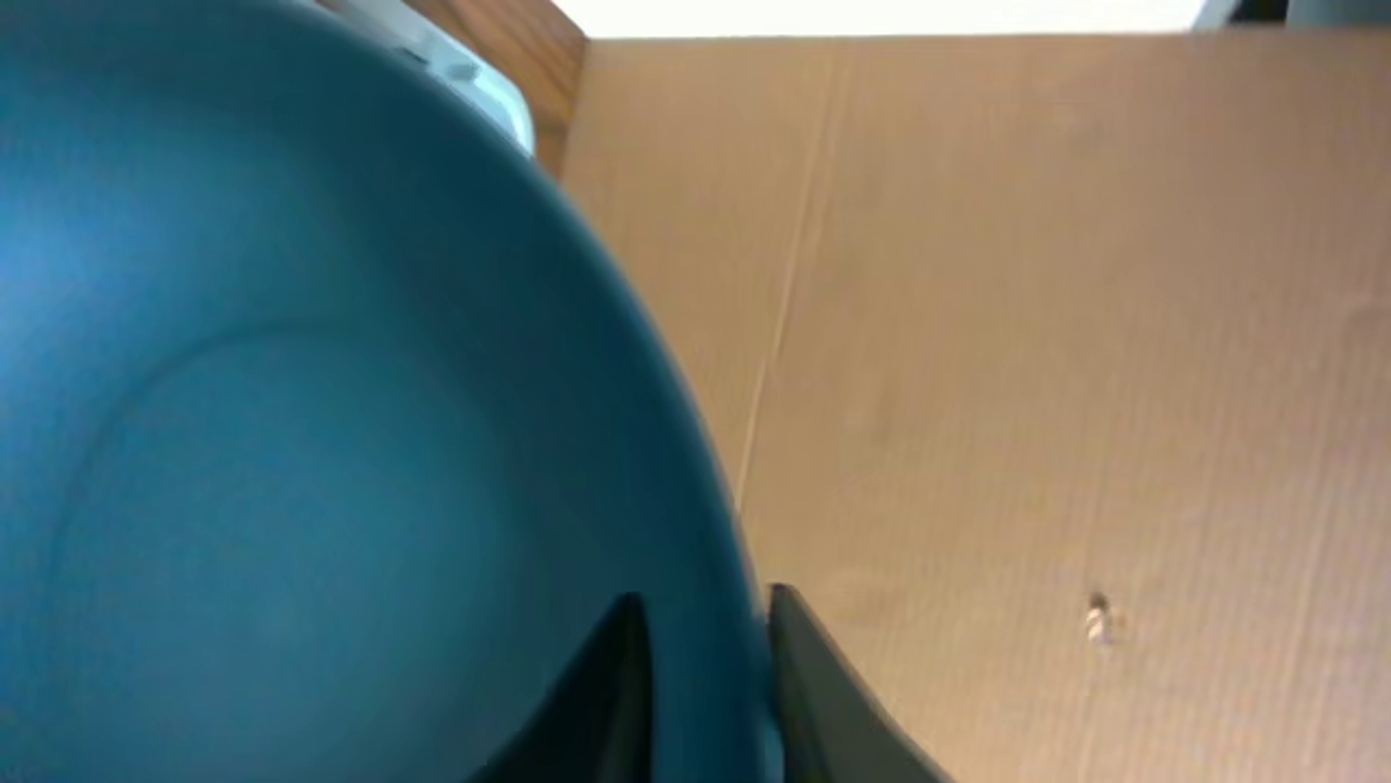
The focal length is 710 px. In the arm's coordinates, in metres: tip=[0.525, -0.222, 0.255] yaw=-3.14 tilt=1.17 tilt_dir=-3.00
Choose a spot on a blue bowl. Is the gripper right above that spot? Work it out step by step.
Blue bowl: at (359, 466)
Where the gripper would land: (246, 520)
Gap right in the picture ≈ 0.011 m
Gap up in the picture ≈ 0.009 m
Picture right, in the arm's axes = (cos(yaw), sin(yaw)) = (cos(-3.14), sin(-3.14)) = (-1.000, -0.002)
Picture up, in the arm's axes = (-sin(yaw), cos(yaw)) = (0.002, -1.000)
Move = gap right × picture right + gap up × picture up = 0.011 × (-1.000, -0.002) + 0.009 × (0.002, -1.000) = (-0.011, -0.009) m
New position = tip + move = (0.525, -0.222) + (-0.011, -0.009) = (0.514, -0.231) m
Length of the move = √((-0.011)² + (-0.009)²) = 0.014 m
Lined up (within 0.02 m)? 0.014 < 0.02, so yes
